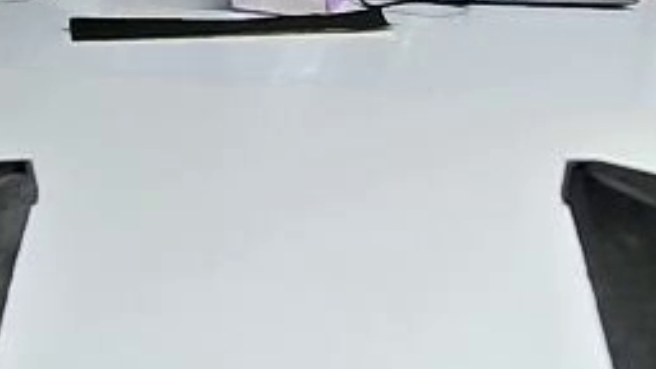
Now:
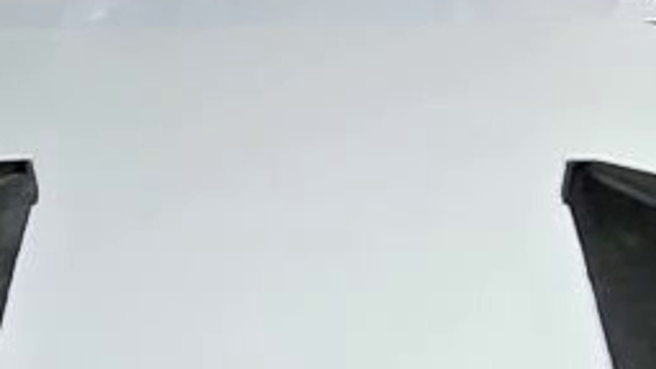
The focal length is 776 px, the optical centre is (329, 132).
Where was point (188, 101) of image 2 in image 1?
[425, 181]
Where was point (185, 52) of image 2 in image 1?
[415, 123]
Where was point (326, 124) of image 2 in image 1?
hidden
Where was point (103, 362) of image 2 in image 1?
out of view
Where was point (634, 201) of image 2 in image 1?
on the gripper
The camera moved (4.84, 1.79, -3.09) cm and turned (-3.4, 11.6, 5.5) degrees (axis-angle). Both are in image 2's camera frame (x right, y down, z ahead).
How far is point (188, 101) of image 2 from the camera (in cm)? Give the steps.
Match in image 1: (425, 181)
Lens distortion: small
Corrected for the turn = (425, 181) rotated by (3.4, -11.6, -5.5) degrees = (269, 133)
Shift in x = 269 - 188 = 81 px
Pixels from centre = 269 - 329 = -60 px
Depth = (focal length * move right - pixels from centre * move ahead) / shift = (776 * 4.84 - (-60) * (-3.09)) / 81 = (3755.84 - 185.4) / 81 = 3570.44 / 81 = 44.1 cm
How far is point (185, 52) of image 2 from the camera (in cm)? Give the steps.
Match in image 1: (415, 123)
Lens distortion: small
Corrected for the turn = (415, 123) rotated by (3.4, -11.6, -5.5) degrees = (254, 76)
Shift in x = 254 - 185 = 69 px
Pixels from centre = 254 - 329 = -75 px
Depth = (focal length * move right - pixels from centre * move ahead) / shift = (776 * 4.84 - (-75) * (-3.09)) / 69 = (3755.84 - 231.75) / 69 = 3524.09 / 69 = 51.1 cm
